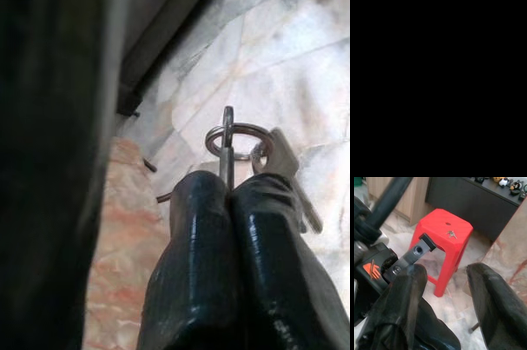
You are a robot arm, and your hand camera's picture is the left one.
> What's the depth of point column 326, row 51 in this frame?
Approx. 99.9 centimeters.
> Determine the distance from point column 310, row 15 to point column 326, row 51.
Approx. 17.5 centimeters.
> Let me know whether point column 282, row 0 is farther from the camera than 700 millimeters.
Yes.
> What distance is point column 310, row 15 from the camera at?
Approx. 109.3 centimeters.
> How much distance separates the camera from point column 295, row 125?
Approx. 101.3 centimeters.
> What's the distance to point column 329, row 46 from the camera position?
Approx. 99.7 centimeters.
